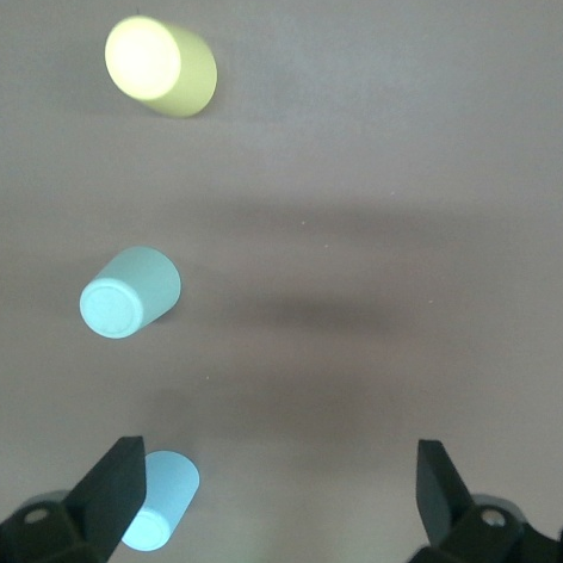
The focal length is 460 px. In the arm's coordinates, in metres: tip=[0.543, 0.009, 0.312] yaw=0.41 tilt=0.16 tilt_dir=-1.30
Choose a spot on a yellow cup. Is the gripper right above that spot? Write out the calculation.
Yellow cup: pixel (161, 65)
Spot straight below the gripper: (309, 256)
Gap right in the picture ≈ -0.105 m
Gap up in the picture ≈ 0.165 m
Picture right, in the arm's axes = (cos(yaw), sin(yaw)) = (cos(0.41), sin(0.41)) = (0.917, 0.399)
Picture up, in the arm's axes = (-sin(yaw), cos(yaw)) = (-0.399, 0.917)
Move = gap right · picture right + gap up · picture up = -0.105 · (0.917, 0.399) + 0.165 · (-0.399, 0.917) = (-0.162, 0.109) m
New position = tip + move = (0.543, 0.009) + (-0.162, 0.109) = (0.381, 0.118) m
Length of the move = √((-0.162)² + 0.109²) = 0.195 m
Lined up (within 0.02 m)? 0.195 ≥ 0.02, so no
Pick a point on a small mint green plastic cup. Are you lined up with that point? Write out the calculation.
Small mint green plastic cup: pixel (137, 286)
Spot straight below the gripper: (309, 256)
Gap right in the picture ≈ -0.148 m
Gap up in the picture ≈ -0.010 m
Picture right, in the arm's axes = (cos(yaw), sin(yaw)) = (cos(0.41), sin(0.41)) = (0.917, 0.399)
Picture up, in the arm's axes = (-sin(yaw), cos(yaw)) = (-0.399, 0.917)
Move = gap right · picture right + gap up · picture up = -0.148 · (0.917, 0.399) + (-0.010) · (-0.399, 0.917) = (-0.132, -0.068) m
New position = tip + move = (0.543, 0.009) + (-0.132, -0.068) = (0.411, -0.059) m
Length of the move = √((-0.132)² + (-0.068)²) = 0.148 m
Lined up (within 0.02 m)? 0.148 ≥ 0.02, so no
